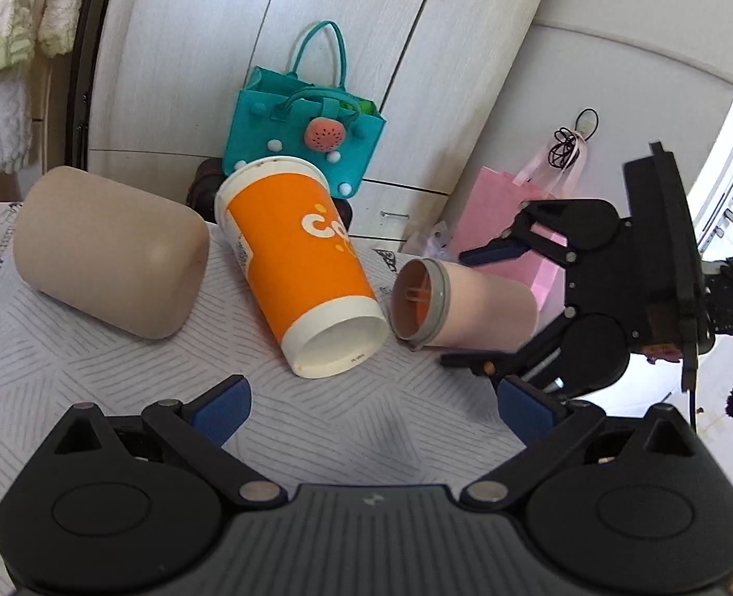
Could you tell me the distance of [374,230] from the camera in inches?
45.71

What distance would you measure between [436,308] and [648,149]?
2.341 ft

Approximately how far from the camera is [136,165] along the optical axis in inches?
29.18

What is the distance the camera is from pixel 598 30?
673 millimetres

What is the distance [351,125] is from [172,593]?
29.82 inches

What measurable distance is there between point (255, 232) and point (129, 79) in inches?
28.29

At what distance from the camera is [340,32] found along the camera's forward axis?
72.2 cm

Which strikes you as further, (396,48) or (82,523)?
(396,48)

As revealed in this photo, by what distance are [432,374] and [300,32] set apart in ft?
2.582

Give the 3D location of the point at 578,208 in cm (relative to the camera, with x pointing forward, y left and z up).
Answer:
(22.9, -14.3, 6.0)

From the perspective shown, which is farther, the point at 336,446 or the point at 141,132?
the point at 141,132

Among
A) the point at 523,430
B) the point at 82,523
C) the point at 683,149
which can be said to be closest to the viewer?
the point at 82,523

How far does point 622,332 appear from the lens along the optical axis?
0.592ft

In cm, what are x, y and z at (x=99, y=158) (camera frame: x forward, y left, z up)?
(68.8, 61.1, 31.3)

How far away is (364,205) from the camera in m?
1.084

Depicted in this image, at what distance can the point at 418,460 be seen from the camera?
0.663ft

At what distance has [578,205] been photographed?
0.229 m

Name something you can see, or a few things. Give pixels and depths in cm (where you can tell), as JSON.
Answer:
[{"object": "teal bag", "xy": [309, 134], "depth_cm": 65.7}, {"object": "orange paper cup", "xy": [304, 269], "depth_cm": 20.4}, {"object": "pink cup", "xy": [471, 305], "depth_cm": 25.6}, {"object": "pink bag", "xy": [512, 212]}, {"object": "beige cup", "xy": [106, 251], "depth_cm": 15.5}]
